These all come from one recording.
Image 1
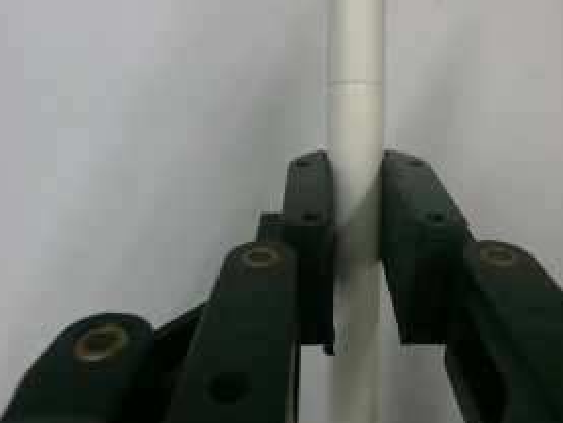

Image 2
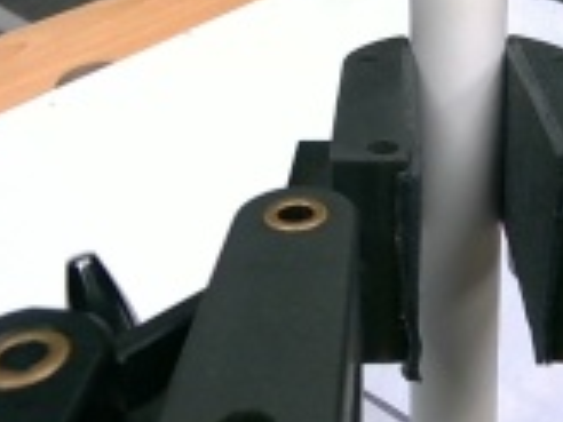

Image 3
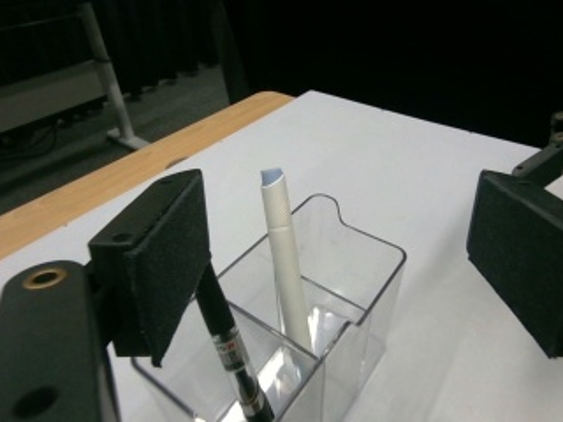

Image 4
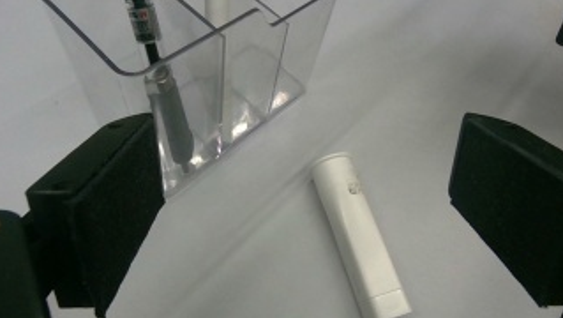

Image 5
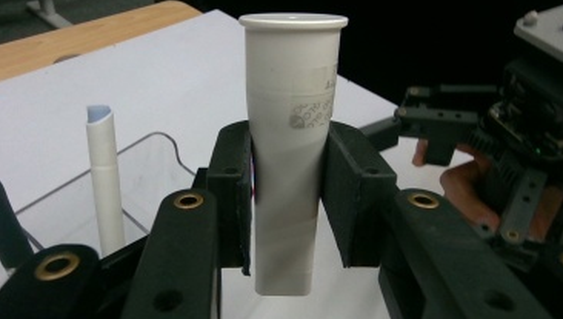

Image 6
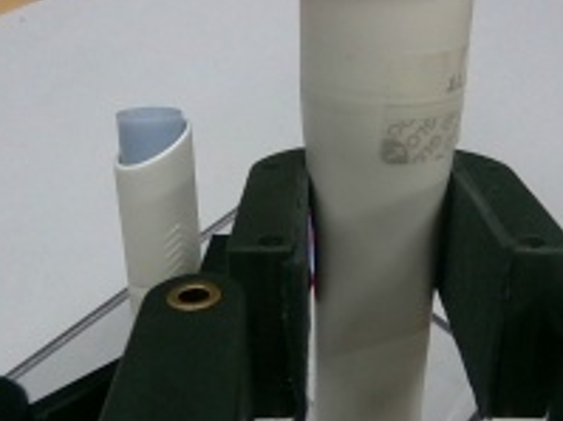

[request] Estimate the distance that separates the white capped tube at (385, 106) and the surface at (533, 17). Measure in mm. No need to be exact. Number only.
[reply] 322
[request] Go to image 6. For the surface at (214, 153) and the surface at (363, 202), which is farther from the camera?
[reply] surface at (214, 153)
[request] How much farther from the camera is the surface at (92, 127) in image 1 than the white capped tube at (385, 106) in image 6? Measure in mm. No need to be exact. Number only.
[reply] 83
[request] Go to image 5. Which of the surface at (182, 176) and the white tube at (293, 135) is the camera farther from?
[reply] surface at (182, 176)
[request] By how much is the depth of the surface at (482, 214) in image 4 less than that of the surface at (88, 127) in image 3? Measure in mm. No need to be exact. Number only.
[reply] 2030
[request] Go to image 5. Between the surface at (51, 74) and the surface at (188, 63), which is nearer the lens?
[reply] surface at (51, 74)
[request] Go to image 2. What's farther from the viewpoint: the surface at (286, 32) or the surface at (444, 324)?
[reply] surface at (286, 32)
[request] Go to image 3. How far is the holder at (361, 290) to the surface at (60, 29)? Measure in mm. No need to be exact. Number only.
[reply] 2120
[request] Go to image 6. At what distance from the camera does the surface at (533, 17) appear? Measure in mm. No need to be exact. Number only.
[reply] 360
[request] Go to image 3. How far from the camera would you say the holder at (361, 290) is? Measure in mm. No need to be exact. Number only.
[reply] 233
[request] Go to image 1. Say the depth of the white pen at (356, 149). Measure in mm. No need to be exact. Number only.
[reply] 90
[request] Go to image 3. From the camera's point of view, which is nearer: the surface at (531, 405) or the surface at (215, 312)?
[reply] surface at (215, 312)
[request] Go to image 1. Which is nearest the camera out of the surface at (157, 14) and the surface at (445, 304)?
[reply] surface at (445, 304)
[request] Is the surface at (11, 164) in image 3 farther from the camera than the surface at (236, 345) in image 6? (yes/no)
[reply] yes
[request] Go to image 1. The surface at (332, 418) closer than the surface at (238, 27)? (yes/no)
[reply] yes
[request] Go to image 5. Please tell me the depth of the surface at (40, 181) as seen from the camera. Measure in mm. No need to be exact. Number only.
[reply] 265
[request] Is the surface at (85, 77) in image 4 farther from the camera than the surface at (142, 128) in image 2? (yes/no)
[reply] no
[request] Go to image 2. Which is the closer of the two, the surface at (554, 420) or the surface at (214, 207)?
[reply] surface at (554, 420)
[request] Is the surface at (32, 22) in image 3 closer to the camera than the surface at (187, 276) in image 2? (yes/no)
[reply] no
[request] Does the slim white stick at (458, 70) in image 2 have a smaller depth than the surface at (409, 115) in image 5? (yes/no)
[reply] yes
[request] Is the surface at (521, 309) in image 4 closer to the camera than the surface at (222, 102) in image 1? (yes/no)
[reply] no
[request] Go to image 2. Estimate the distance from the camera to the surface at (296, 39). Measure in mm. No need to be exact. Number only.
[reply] 427
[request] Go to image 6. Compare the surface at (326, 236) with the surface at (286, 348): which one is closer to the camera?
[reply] surface at (286, 348)
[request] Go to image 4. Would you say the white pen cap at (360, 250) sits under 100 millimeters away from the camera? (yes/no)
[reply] no
